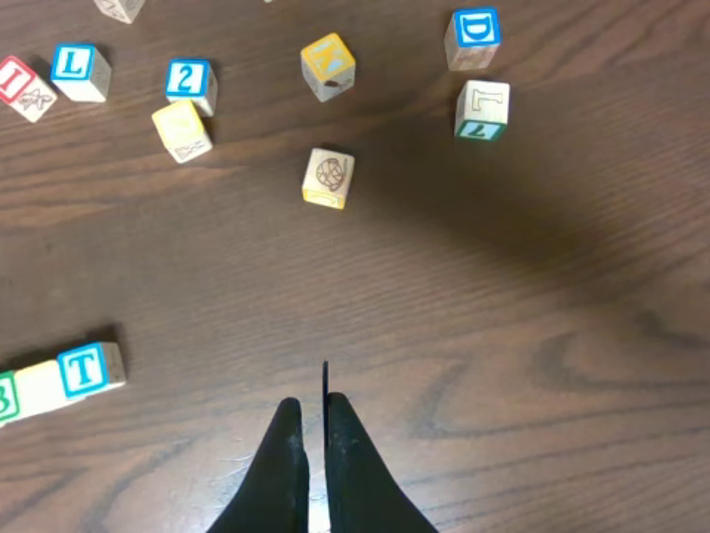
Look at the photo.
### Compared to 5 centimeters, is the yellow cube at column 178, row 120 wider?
No.

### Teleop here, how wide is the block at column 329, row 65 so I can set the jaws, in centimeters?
3.6 centimeters.

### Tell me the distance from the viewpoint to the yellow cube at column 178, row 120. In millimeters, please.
340 millimeters.

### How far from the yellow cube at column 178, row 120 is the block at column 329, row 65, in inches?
4.5 inches.

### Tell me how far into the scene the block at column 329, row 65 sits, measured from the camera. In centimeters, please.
34.4 centimeters.

